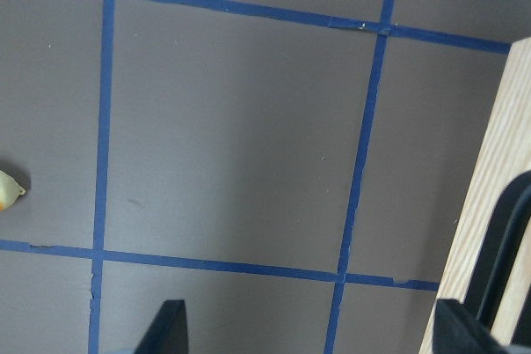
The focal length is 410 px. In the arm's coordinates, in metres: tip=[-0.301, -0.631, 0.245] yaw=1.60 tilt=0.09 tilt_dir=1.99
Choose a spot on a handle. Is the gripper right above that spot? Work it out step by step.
Handle: at (510, 229)
Where the gripper would land: (276, 207)
Gap right in the picture ~ 0.082 m
Gap up in the picture ~ 0.029 m (measured parallel to the ground, though from here the point appears below the landing spot)
Picture right, in the arm's axes = (cos(yaw), sin(yaw)) = (cos(1.60), sin(1.60)) = (-0.029, 1.000)
Picture up, in the arm's axes = (-sin(yaw), cos(yaw)) = (-1.000, -0.029)
Move = gap right * picture right + gap up * picture up = 0.082 * (-0.029, 1.000) + 0.029 * (-1.000, -0.029) = (-0.031, 0.081) m
Target = tip + move = (-0.301, -0.631) + (-0.031, 0.081) = (-0.332, -0.550) m
Distance to move = sqrt((-0.031)**2 + 0.081**2) = 0.087 m
Lined up (within 0.02 m)? 0.087 >= 0.02, so no
